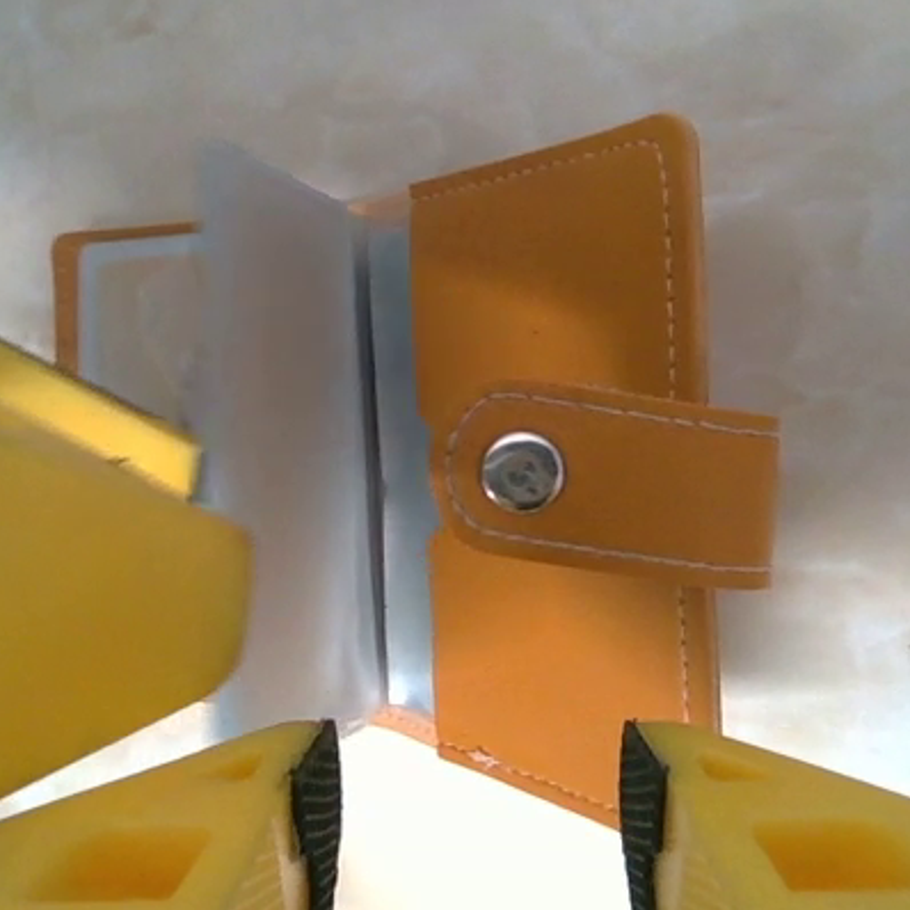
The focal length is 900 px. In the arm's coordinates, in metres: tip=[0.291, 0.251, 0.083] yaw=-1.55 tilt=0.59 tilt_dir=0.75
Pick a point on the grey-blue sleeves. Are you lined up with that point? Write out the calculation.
Grey-blue sleeves: pixel (282, 437)
Going straight down, the gripper lands at: (603, 656)
Offset right in the image ≈ -0.051 m
Offset up in the image ≈ 0.033 m
Image right, in the arm's axes = (cos(yaw), sin(yaw)) = (cos(-1.55), sin(-1.55)) = (0.021, -1.000)
Image up, in the arm's axes = (-sin(yaw), cos(yaw)) = (1.000, 0.021)
Move = offset right · image right + offset up · image up = -0.051 · (0.021, -1.000) + 0.033 · (1.000, 0.021) = (0.032, 0.052) m
Target = tip + move = (0.291, 0.251) + (0.032, 0.052) = (0.323, 0.303) m
Distance to move = √(0.032² + 0.052²) = 0.061 m
Lined up (within 0.02 m)? 0.061 ≥ 0.02, so no
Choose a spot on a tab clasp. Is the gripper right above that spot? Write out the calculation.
Tab clasp: pixel (623, 481)
Going straight down, the gripper lands at: (603, 656)
Offset right in the image ≈ 0.009 m
Offset up in the image ≈ 0.028 m
Image right, in the arm's axes = (cos(yaw), sin(yaw)) = (cos(-1.55), sin(-1.55)) = (0.021, -1.000)
Image up, in the arm's axes = (-sin(yaw), cos(yaw)) = (1.000, 0.021)
Move = offset right · image right + offset up · image up = 0.009 · (0.021, -1.000) + 0.028 · (1.000, 0.021) = (0.028, -0.008) m
Target = tip + move = (0.291, 0.251) + (0.028, -0.008) = (0.319, 0.243) m
Distance to move = √(0.028² + (-0.008)²) = 0.029 m
Lined up (within 0.02 m)? 0.029 ≥ 0.02, so no
